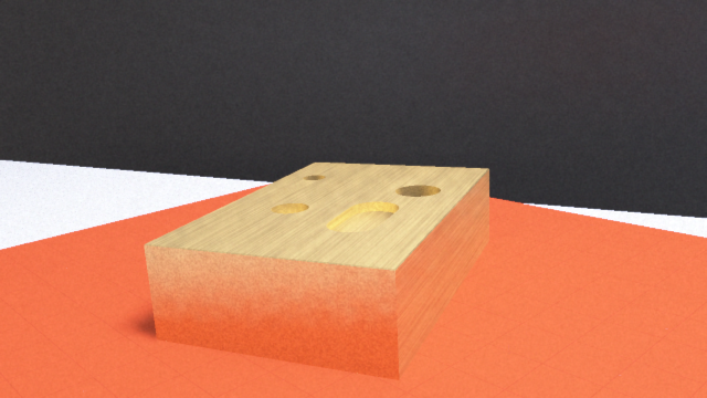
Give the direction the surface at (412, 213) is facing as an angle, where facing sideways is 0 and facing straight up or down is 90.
~90°
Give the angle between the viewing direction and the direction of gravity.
~75°
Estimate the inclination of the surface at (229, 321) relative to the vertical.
~0°
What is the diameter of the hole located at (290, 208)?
~2.0 centimeters
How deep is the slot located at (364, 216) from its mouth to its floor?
~0.5 centimeters
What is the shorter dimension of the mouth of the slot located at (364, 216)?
~2.6 centimeters
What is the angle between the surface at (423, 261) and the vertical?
~0°
